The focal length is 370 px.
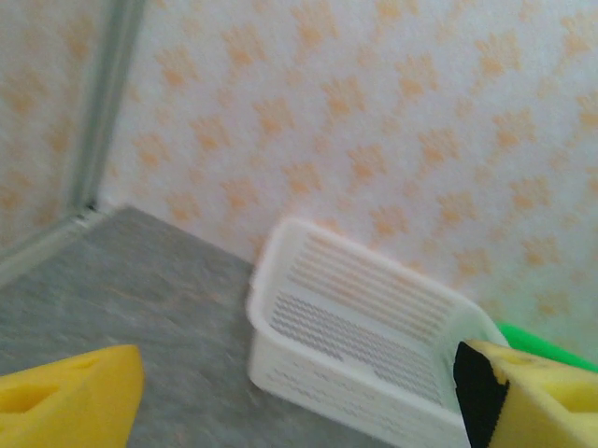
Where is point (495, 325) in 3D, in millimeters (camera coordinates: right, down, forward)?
(315, 157, 572)

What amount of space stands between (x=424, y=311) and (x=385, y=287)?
73mm

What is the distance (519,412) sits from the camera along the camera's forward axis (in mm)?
66

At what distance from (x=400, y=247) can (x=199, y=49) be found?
0.392m

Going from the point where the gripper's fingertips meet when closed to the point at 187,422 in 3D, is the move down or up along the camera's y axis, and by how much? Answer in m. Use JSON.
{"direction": "down", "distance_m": 0.142}

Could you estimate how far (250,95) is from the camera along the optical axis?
489mm

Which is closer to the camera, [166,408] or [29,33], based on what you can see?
[166,408]

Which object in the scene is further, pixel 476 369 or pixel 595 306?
pixel 595 306

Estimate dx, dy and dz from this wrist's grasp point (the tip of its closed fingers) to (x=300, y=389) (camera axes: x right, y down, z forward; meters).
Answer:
(0.005, 0.128, 0.269)

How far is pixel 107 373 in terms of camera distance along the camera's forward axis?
0.256ft

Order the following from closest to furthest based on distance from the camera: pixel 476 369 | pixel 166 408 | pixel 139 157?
pixel 476 369 < pixel 166 408 < pixel 139 157

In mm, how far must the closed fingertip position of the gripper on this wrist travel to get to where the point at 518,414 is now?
48

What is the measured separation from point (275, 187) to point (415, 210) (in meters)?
0.204

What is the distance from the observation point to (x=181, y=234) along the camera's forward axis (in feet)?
1.846

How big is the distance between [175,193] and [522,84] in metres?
0.491

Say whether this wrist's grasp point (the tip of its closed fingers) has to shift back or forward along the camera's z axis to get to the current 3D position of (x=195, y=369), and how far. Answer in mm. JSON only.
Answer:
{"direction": "forward", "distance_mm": 283}

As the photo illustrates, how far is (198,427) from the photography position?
1.074 ft

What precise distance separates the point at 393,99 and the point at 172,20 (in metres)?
0.300

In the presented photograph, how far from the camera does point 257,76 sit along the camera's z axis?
47.9 cm

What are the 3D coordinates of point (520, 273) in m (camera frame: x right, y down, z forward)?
(0.338, 0.072, 0.545)

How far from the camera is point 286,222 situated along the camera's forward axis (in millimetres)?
511

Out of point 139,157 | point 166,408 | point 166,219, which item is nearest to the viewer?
point 166,408

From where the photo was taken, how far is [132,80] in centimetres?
49.9

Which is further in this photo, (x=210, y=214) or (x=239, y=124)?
(x=210, y=214)

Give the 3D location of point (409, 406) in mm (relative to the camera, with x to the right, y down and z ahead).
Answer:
(101, 160, 321)

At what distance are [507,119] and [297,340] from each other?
1.277ft

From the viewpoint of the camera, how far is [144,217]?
558 mm
